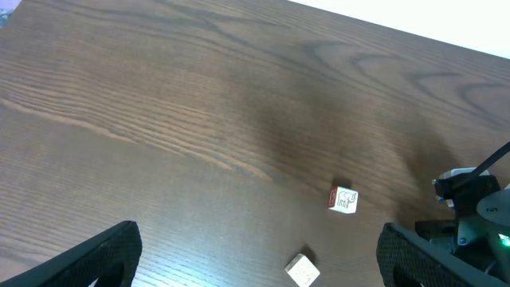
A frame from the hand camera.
Prompt: Does reaching the block seen at <343, 204> mean moving the hand left or right?
Response: right

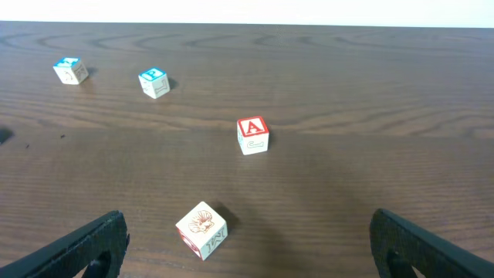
Prompt: Does reaching the block seen at <201, 226> mean moving the hand left or right?
Response: left

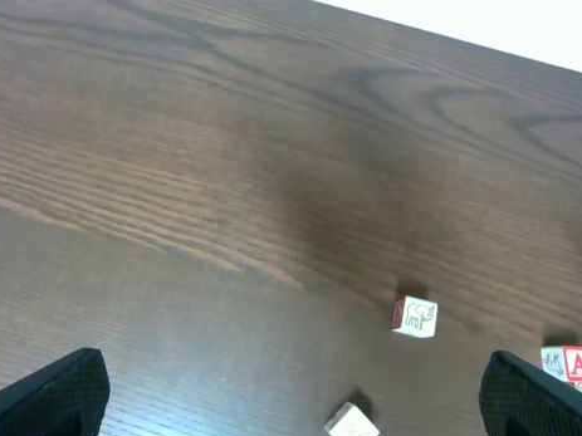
Prompt: Does reaching the cube seen at <568, 359> mean moving the hand left or right?
Response: right

